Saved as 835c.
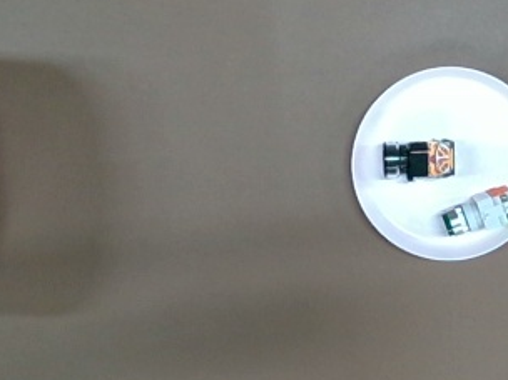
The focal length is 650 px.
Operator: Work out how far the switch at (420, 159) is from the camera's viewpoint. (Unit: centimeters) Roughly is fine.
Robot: 59 cm
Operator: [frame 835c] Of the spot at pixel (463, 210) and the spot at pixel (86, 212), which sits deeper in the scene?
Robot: the spot at pixel (86, 212)
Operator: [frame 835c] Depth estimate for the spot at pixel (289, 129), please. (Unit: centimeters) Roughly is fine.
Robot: 63 cm
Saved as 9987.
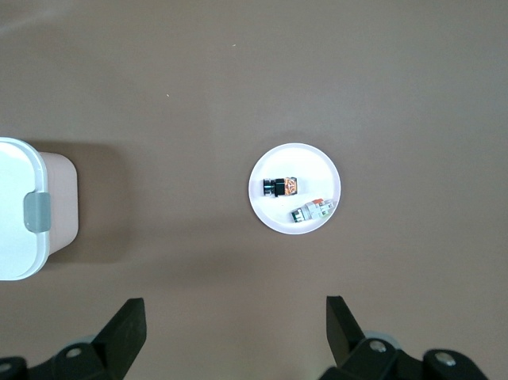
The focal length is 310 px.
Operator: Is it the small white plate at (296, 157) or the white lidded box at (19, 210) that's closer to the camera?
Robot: the white lidded box
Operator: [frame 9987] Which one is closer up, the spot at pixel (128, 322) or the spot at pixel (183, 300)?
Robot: the spot at pixel (128, 322)
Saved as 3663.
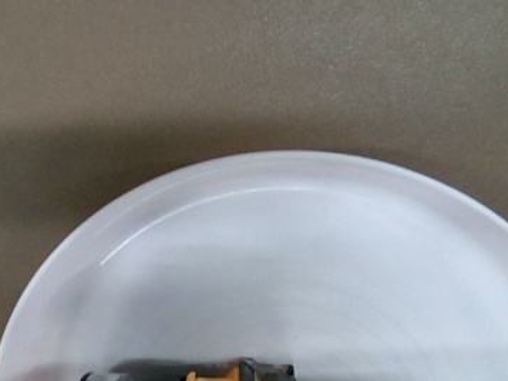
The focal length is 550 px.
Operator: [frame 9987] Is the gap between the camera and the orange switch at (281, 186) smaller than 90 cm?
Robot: yes
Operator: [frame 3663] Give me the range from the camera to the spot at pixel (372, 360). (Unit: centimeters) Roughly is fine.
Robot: 17 cm
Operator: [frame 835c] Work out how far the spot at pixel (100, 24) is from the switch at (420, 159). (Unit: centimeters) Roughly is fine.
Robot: 34 cm
